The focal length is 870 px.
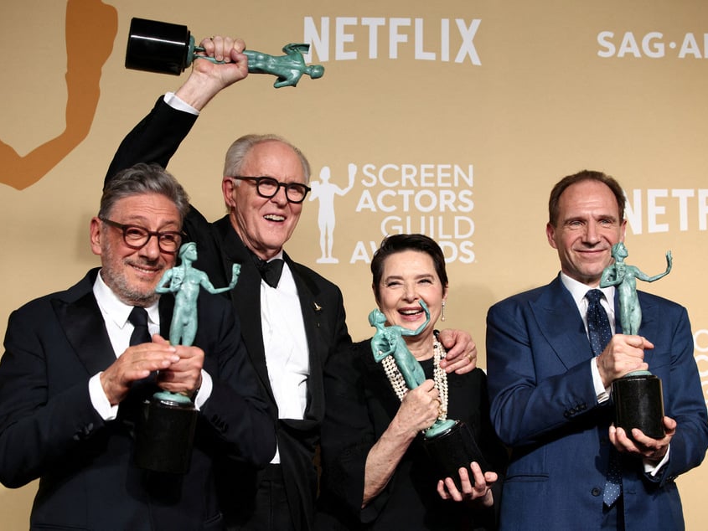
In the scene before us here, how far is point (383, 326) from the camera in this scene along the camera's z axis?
2297mm

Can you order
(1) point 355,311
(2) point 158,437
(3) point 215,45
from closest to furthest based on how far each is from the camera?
(2) point 158,437, (3) point 215,45, (1) point 355,311

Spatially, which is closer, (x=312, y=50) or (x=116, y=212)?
(x=116, y=212)

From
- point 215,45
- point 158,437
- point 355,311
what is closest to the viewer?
point 158,437

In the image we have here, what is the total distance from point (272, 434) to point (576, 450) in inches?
32.4

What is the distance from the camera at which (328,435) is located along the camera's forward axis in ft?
8.46

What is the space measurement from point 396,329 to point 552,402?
17.8 inches

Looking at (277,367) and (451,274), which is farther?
(451,274)

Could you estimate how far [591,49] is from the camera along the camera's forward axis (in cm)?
384

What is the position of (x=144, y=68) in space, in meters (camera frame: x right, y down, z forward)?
(-0.58, -0.54, 2.40)

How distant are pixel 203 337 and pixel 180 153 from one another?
1645 millimetres

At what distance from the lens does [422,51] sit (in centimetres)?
381

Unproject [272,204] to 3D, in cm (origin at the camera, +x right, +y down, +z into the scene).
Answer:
(-26, -19, 276)

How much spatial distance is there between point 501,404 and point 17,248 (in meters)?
2.26

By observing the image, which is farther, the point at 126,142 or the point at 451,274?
the point at 451,274

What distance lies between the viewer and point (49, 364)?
6.78 feet

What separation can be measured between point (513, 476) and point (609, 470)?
10.8 inches

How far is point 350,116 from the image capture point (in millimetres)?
3775

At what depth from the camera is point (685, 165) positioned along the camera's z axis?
150 inches

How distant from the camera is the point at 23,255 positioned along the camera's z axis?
12.1 ft

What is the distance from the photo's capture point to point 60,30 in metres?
3.76

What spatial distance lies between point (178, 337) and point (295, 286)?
897 mm

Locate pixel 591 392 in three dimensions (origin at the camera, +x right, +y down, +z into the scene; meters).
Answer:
(0.61, 0.32, 2.23)
